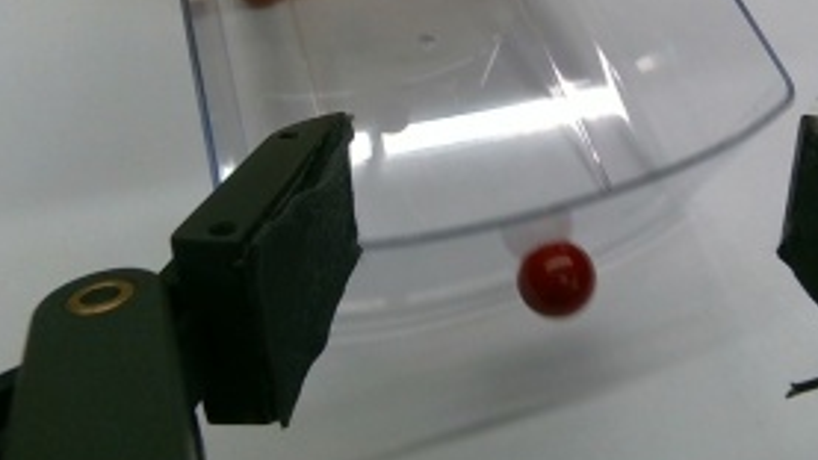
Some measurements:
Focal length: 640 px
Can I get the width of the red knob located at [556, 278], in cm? About 1.7 cm.
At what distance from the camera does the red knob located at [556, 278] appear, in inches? About 5.5 in.
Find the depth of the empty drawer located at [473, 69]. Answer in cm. About 22.2 cm.
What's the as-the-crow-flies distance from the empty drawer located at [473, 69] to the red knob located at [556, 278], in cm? About 10.2 cm.
